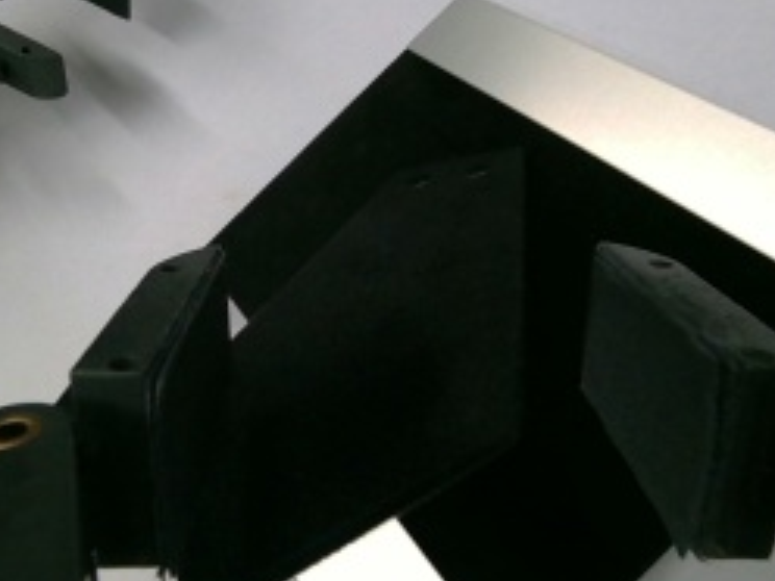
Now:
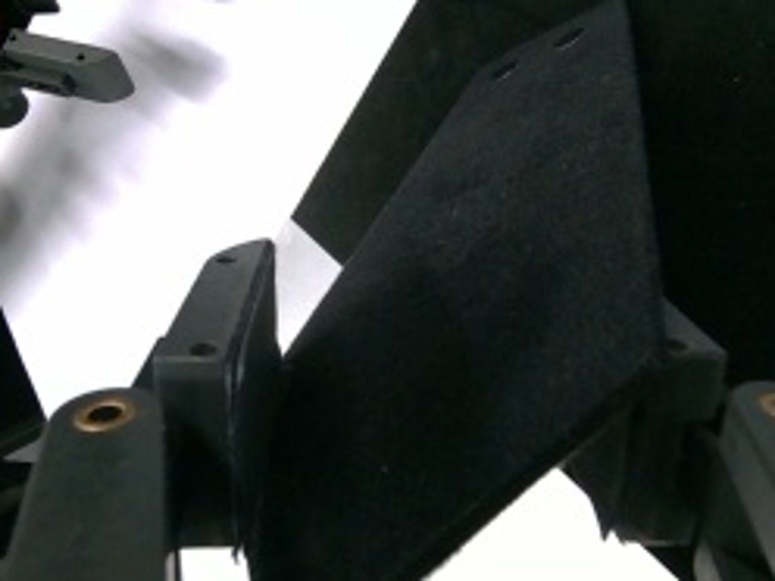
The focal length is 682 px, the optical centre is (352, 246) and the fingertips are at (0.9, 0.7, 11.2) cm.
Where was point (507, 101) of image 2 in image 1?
[420, 207]
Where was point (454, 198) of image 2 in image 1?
[367, 275]
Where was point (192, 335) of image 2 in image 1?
[115, 348]
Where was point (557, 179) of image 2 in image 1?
[456, 283]
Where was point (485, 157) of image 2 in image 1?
[397, 249]
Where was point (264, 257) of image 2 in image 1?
[210, 267]
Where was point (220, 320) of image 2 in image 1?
[149, 331]
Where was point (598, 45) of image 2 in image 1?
[499, 183]
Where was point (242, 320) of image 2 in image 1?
[173, 332]
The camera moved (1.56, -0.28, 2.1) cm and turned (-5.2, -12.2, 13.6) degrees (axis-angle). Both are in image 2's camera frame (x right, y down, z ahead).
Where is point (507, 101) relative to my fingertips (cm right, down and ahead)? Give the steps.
In image 1: (420, 207)
Lens distortion: small
Corrected for the turn = (420, 207) rotated by (5.2, 12.2, -13.6) degrees = (553, 108)
Parallax in x = 553 - 507 = 46 px
Pixels from centre = 553 - 352 = 201 px
Depth = (focal length × move right - pixels from centre × move ahead) / parallax = (682 × 1.56 - 201 × 2.1) / 46 = (1063.92 - 422.1) / 46 = 641.82 / 46 = 14.0 cm
Right of the camera = (x - centre x) × depth / focal length = (507 - 352) × 14.0 / 682 = 3.2 cm
Down from the camera = (y - centre y) × depth / focal length = (101 - 246) × 14.0 / 682 = -3.0 cm
From the fingertips = (right, down, depth) - fingertips = (3.2, -3.0, 14.0) - (0.9, 0.7, 11.2) = (2.3, -3.7, 2.8) cm
Would the fingertips close on that exact spot? no
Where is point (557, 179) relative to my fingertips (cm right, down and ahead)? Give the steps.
In image 1: (456, 283)
Lens distortion: small
Corrected for the turn = (456, 283) rotated by (5.2, 12.2, -13.6) degrees = (610, 177)
Parallax in x = 610 - 557 = 53 px
Pixels from centre = 610 - 352 = 258 px
Depth = (focal length × move right - pixels from centre × move ahead) / parallax = (682 × 1.56 - 258 × 2.1) / 53 = (1063.92 - 541.8) / 53 = 522.12 / 53 = 9.9 cm
Right of the camera = (x - centre x) × depth / focal length = (557 - 352) × 9.9 / 682 = 3.0 cm
Down from the camera = (y - centre y) × depth / focal length = (179 - 246) × 9.9 / 682 = -1.0 cm
From the fingertips = (right, down, depth) - fingertips = (3.0, -1.0, 9.9) - (0.9, 0.7, 11.2) = (2.1, -1.7, -1.3) cm
Would the fingertips close on that exact spot? no
